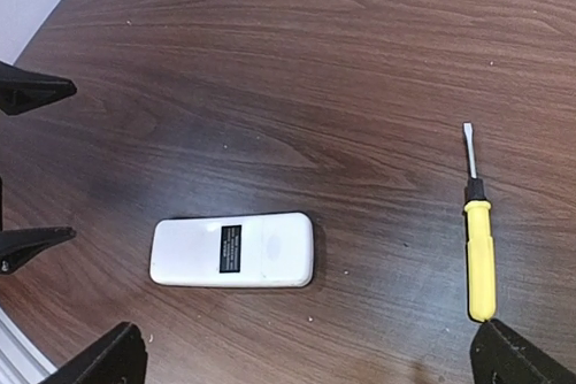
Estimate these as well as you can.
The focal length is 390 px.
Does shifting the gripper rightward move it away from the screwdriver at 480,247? No
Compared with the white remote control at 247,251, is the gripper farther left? No
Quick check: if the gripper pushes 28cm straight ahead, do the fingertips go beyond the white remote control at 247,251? Yes
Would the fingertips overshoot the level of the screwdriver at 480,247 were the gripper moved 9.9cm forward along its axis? No
